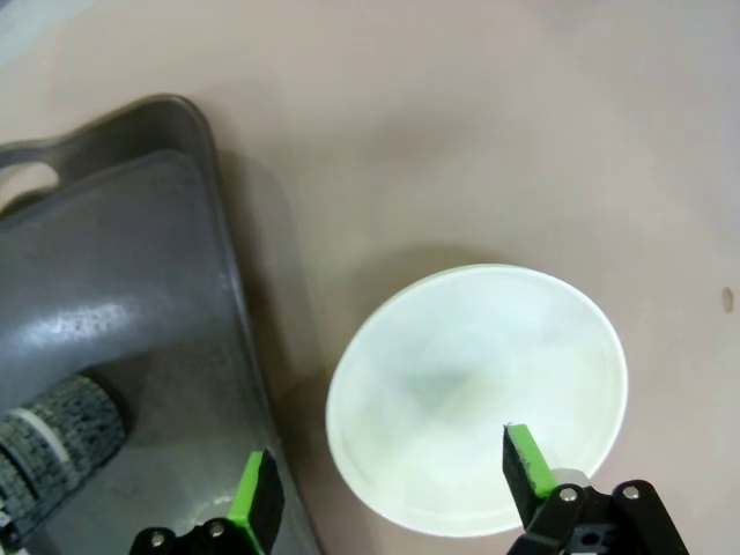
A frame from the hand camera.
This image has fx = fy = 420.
Compute the depth of pixel x=350, y=371 in camera coordinates. Measure in cm. Digits only.
13.4

Compute the depth of pixel x=651, y=60 in camera coordinates. Measure in cm. Digits only.
15.1

Compute the depth of pixel x=251, y=339 in camera coordinates. Measure in cm. Digits only.
18.0

Compute the depth of pixel x=103, y=230 in camera coordinates. Measure in cm. Digits only.
17.9

Compute the depth of pixel x=226, y=363 in camera coordinates. Measure in cm. Digits only.
18.6

Compute the depth of pixel x=591, y=428 in camera coordinates. Measure in cm. Digits only.
13.8

How far is pixel x=482, y=380 from me, looking through this camera, in cm? Digits only.
18.1

Report the point-to-point distance between pixel x=651, y=60 and pixel x=226, y=363. Measure in cm. Digits only.
25.4

